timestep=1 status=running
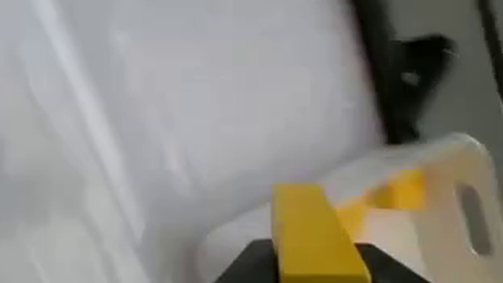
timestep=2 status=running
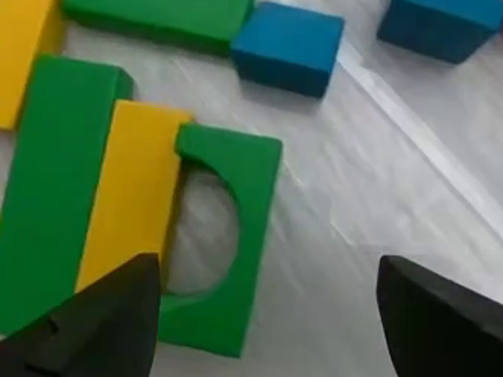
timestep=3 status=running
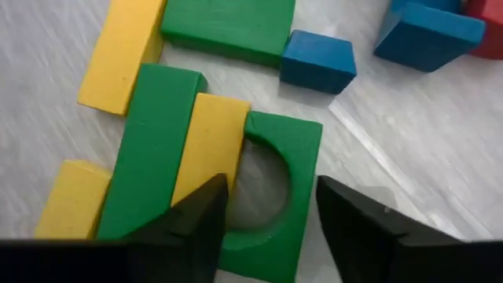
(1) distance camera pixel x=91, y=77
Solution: 114mm.
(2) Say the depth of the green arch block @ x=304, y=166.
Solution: 92mm.
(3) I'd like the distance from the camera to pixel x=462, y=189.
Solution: 115mm.
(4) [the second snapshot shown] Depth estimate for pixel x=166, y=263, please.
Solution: 160mm.
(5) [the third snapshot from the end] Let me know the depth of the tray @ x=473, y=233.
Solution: 389mm.
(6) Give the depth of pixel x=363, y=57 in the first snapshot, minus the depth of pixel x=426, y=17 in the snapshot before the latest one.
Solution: 257mm.
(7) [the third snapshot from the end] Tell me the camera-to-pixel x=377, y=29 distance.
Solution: 392mm.
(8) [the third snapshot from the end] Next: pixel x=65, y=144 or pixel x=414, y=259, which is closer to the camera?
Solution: Pixel x=65, y=144.
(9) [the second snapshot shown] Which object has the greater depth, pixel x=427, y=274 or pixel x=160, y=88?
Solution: Pixel x=160, y=88.
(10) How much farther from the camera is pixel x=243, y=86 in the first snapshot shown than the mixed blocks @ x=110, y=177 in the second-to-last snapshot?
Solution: 201mm.
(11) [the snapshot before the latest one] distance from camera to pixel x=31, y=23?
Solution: 159mm.
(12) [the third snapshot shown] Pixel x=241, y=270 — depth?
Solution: 90mm.
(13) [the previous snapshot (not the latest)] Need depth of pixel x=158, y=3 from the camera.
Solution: 158mm.
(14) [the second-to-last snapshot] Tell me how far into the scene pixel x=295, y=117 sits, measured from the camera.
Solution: 168mm.
